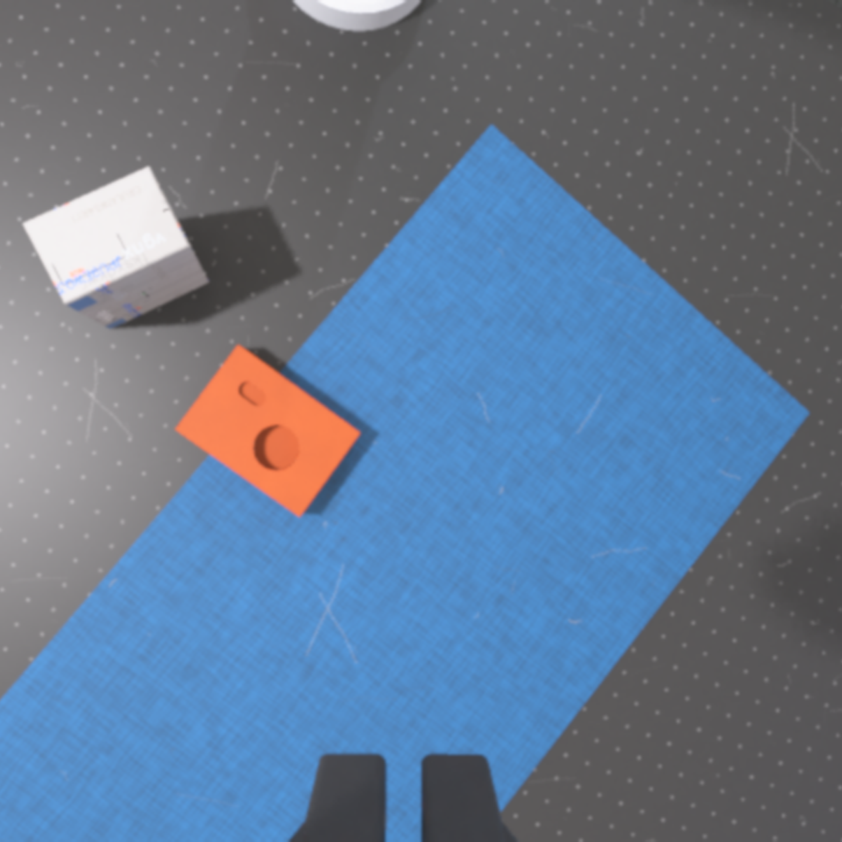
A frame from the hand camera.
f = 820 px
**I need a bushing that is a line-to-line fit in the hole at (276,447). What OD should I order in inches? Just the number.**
1

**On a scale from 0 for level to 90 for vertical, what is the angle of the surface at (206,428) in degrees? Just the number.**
0

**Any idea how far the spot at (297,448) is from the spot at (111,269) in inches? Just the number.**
5

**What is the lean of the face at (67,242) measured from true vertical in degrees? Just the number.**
90

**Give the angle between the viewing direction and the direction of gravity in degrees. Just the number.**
10

